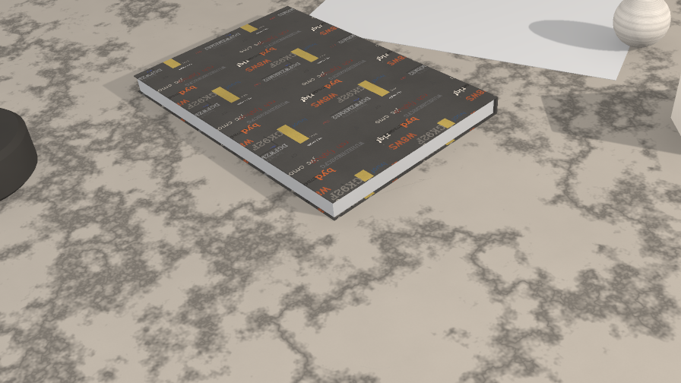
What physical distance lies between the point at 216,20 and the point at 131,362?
1.371 ft

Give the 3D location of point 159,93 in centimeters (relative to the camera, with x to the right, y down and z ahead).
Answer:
(-14.5, -7.9, 62.2)

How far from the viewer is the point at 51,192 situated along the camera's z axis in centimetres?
55.3

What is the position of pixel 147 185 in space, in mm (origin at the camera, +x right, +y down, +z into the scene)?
(-138, -4, 551)

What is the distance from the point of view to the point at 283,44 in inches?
26.37

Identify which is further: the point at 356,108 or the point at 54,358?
the point at 356,108

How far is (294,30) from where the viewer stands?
688mm

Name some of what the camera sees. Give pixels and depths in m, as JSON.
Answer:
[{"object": "ball", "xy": [641, 22], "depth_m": 0.622}, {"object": "book", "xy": [316, 106], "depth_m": 0.588}]

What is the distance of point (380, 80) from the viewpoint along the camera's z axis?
611 millimetres

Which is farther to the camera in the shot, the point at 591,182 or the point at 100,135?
the point at 100,135

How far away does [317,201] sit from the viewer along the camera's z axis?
1.689 feet

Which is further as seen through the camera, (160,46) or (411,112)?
(160,46)

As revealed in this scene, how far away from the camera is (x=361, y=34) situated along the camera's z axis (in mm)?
707

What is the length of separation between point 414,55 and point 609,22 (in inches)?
7.10

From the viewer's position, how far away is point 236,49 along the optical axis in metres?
0.669

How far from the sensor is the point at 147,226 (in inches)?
20.33

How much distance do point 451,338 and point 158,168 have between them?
0.855 ft

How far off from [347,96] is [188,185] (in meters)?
0.141
